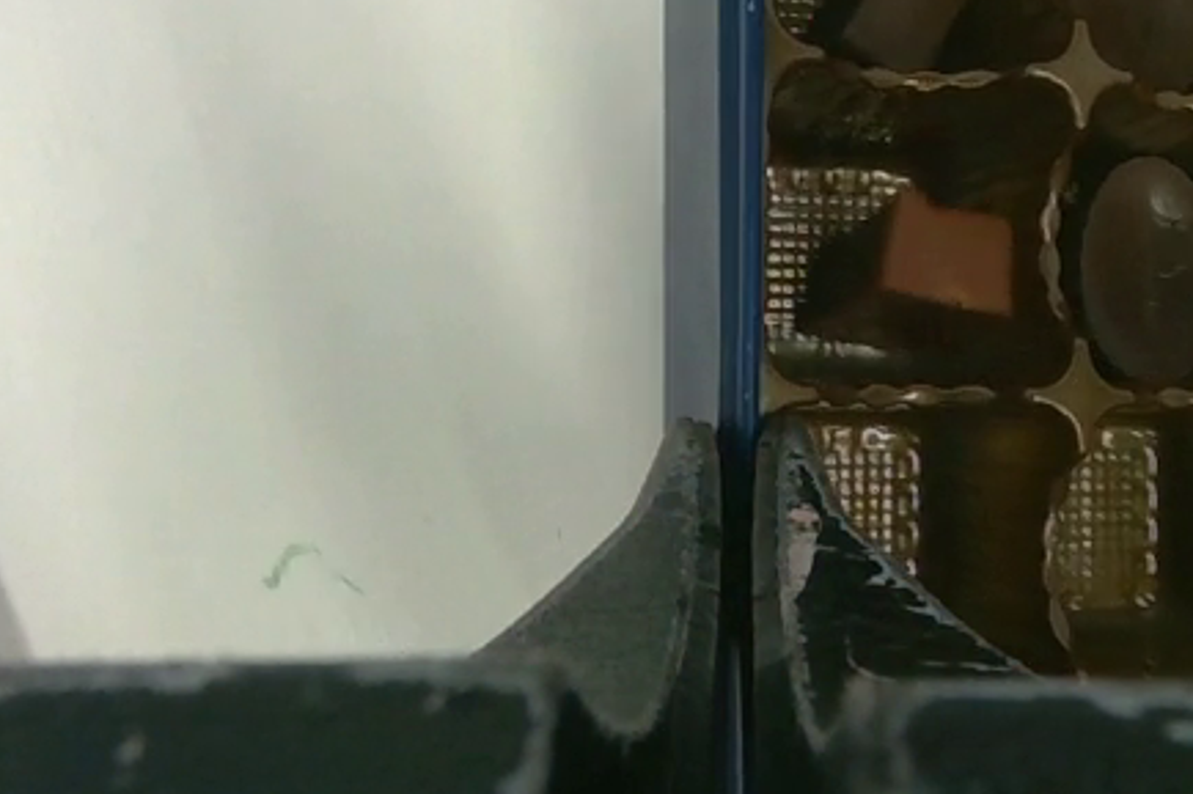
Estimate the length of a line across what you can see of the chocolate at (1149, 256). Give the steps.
Physical size ≈ 3.8 cm
Edges: (1149, 157), (1149, 383)
Apparent size = 383 - 157 = 226 px
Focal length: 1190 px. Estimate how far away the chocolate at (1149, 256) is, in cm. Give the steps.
Distance from the camera = focal length × physical size / apparent size = 1190 × 3.8 / 226 = 20.0 cm
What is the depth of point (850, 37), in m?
0.190
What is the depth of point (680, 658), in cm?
7.8
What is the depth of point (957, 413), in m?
0.183
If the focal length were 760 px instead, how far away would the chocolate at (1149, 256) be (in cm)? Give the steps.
Distance from the camera = focal length × physical size / apparent size = 760 × 3.8 / 226 = 12.8 cm
